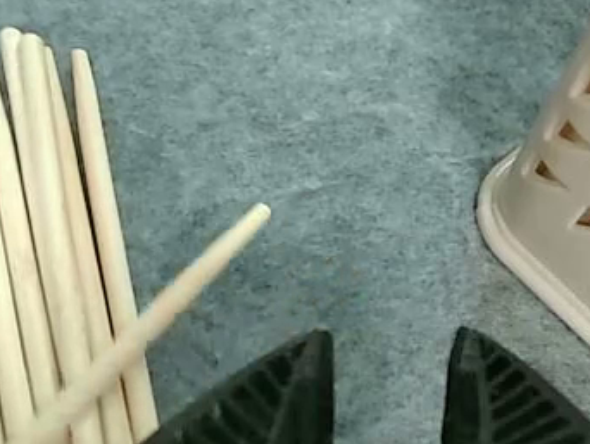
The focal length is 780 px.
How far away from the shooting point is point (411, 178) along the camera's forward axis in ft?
0.659

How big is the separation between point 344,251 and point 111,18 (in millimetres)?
90

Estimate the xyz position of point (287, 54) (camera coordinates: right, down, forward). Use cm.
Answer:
(-0.2, -4.6, 21.5)

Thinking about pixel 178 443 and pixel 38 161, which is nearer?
pixel 178 443

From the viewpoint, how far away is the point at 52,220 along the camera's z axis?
18.1 cm

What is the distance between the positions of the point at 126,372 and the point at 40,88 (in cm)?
7.4

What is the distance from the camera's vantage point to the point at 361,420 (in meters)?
0.171

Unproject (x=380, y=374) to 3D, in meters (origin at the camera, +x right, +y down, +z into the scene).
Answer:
(0.019, 0.035, 0.176)

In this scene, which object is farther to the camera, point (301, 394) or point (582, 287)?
point (582, 287)

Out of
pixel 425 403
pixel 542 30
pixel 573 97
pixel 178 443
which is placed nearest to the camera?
pixel 178 443

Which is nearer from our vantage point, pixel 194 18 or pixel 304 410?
pixel 304 410

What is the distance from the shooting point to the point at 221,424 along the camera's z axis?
10.6cm

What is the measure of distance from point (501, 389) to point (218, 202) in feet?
0.320

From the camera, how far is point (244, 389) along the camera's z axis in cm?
11.3

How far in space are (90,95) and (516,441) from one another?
0.458ft

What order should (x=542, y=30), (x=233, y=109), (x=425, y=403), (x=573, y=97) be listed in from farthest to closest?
(x=542, y=30) > (x=233, y=109) > (x=425, y=403) > (x=573, y=97)

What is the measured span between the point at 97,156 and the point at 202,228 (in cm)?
3.0

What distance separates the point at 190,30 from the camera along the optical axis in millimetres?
216

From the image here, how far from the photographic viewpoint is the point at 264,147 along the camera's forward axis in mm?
201

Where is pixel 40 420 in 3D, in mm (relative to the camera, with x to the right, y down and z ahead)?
(-50, 39, 163)

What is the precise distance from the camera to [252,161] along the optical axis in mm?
199

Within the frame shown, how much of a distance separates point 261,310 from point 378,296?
0.028 meters

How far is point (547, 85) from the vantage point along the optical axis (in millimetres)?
219
